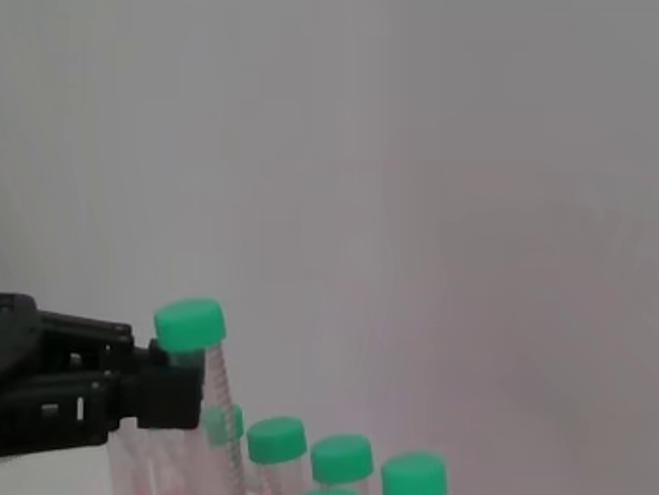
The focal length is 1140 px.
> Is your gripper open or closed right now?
The gripper appears closed around an object.
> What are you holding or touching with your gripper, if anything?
A clear tube with a green cap
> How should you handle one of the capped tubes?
Grip it gently just below the cap and keep it upright so that it doesn't spill or crack.
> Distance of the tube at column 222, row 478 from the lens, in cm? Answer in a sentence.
In camera coordinates, the tube at column 222, row 478 has a depth of 43.9 cm.
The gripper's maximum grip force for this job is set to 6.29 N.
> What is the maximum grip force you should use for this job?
6.29 N
